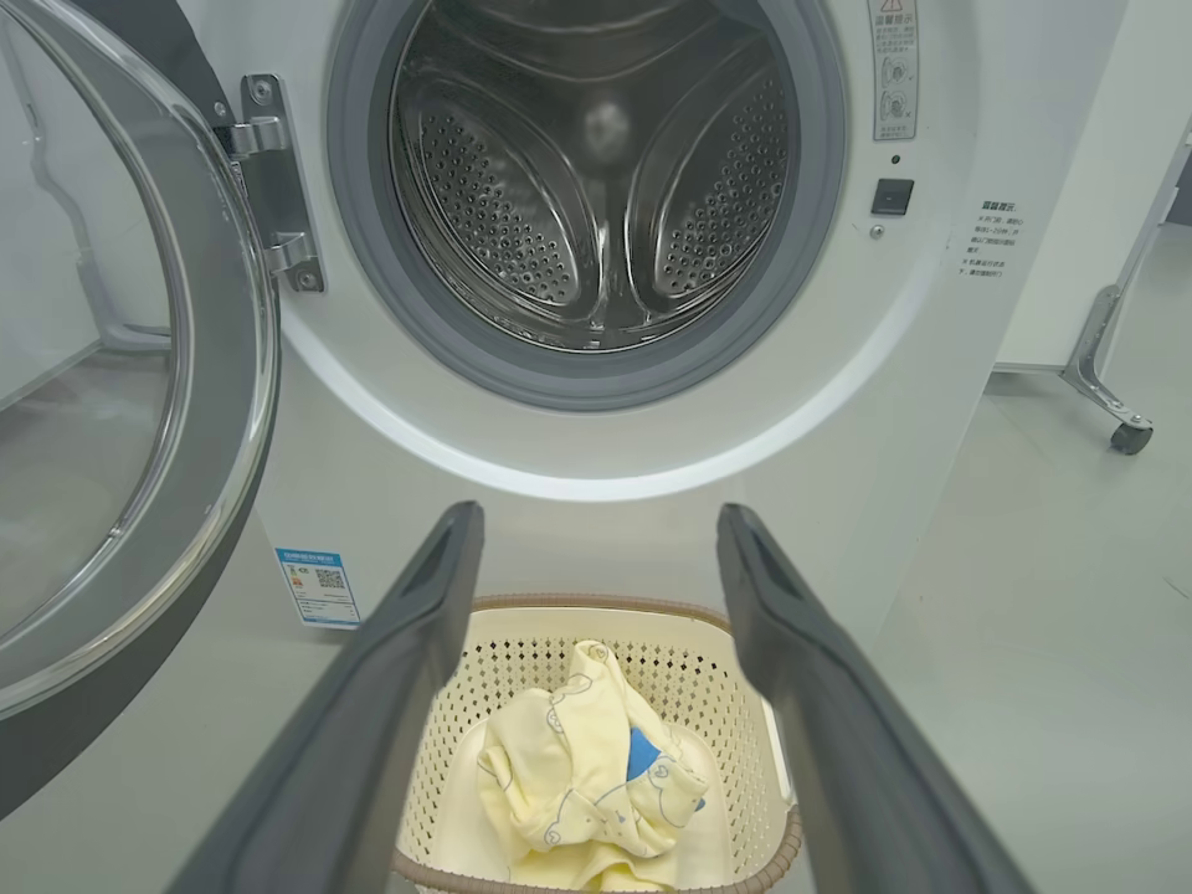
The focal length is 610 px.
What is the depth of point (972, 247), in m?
0.37
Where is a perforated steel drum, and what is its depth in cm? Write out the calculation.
Pixel: (600, 188)
Opposite edges: (395, 175), (786, 177)
Span in the image = √((786 - 395)² + (177 - 175)²) = 391 px
True span ≈ 25.2 cm
Distance = focal length · true span / span in the image = 610 · 25.2 / 391 = 39.3 cm
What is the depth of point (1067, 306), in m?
1.04
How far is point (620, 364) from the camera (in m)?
0.47
